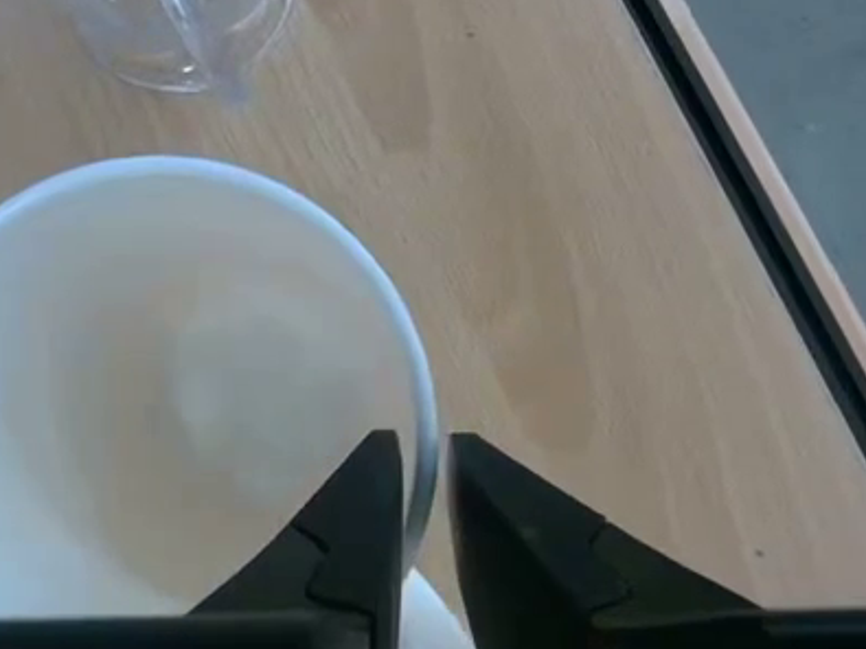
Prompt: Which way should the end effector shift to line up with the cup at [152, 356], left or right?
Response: Left.

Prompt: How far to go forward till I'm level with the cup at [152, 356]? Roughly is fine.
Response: ~4 cm.

